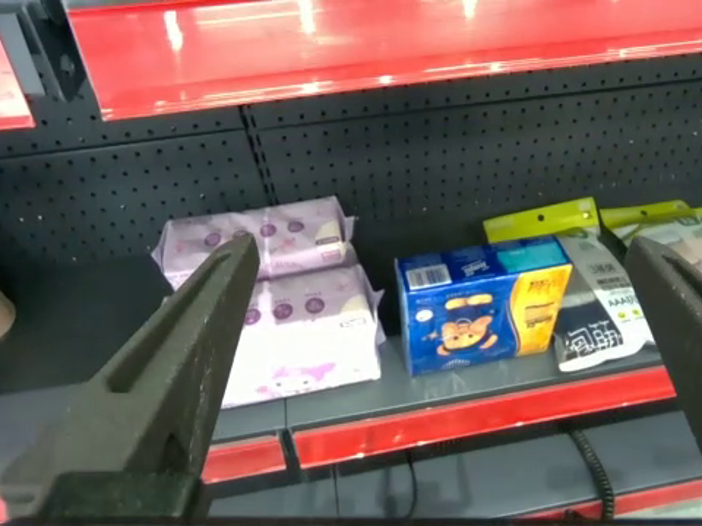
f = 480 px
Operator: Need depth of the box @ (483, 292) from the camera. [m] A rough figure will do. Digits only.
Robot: 0.45
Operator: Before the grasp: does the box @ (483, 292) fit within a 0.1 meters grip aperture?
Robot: nope
